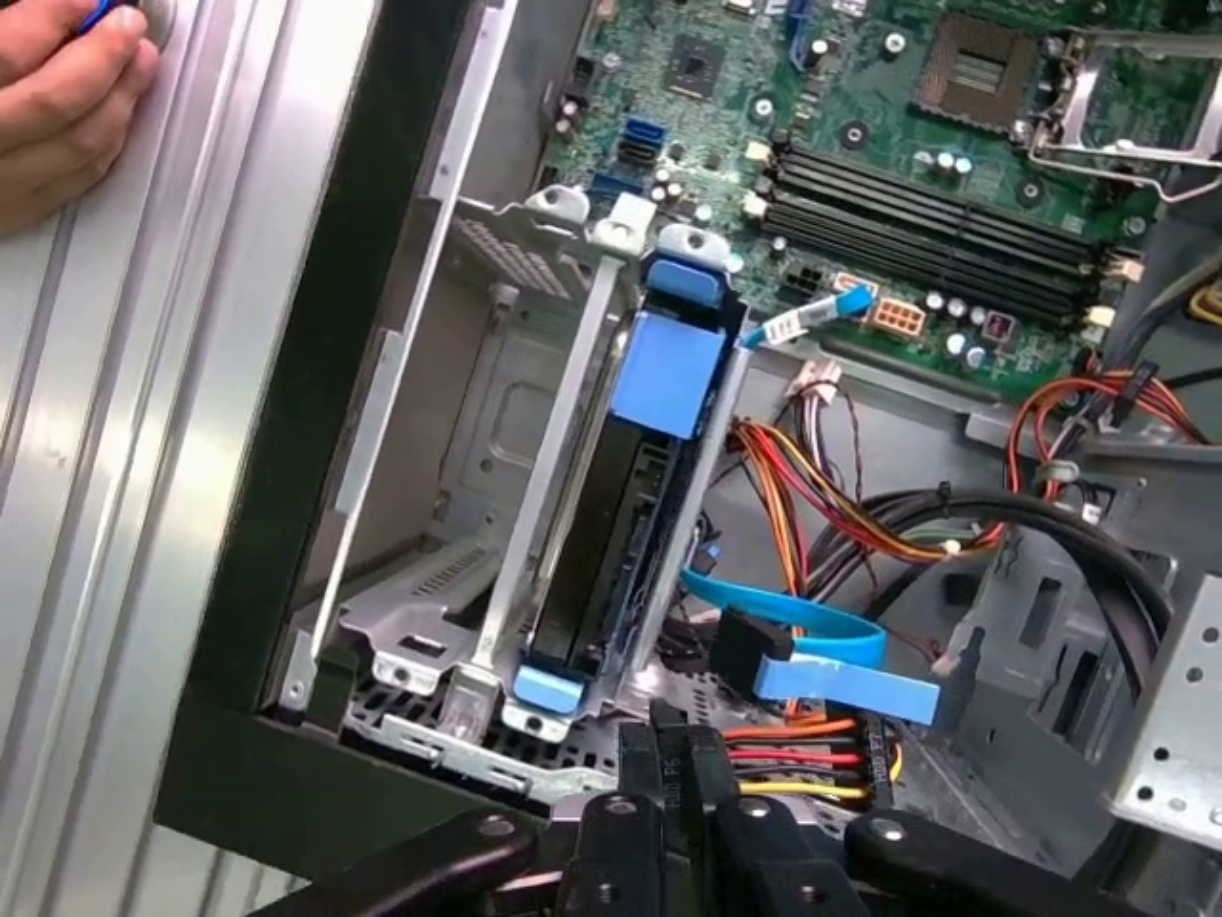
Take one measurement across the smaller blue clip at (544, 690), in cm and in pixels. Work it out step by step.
Actual span ≈ 1.6 cm
Edge pixels: (515, 681), (578, 701)
Apparent span = √((578 - 515)² + (701 - 681)²) = 66 px
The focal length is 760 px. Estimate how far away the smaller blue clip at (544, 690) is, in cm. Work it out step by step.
Depth = focal length · actual span / apparent span = 760 · 1.6 / 66 = 18.4 cm
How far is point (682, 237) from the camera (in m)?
0.178
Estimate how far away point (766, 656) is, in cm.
13.9
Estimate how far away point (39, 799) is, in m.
0.376
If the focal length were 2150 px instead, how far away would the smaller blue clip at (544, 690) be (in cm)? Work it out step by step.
Depth = focal length · actual span / apparent span = 2150 · 1.6 / 66 = 52.1 cm
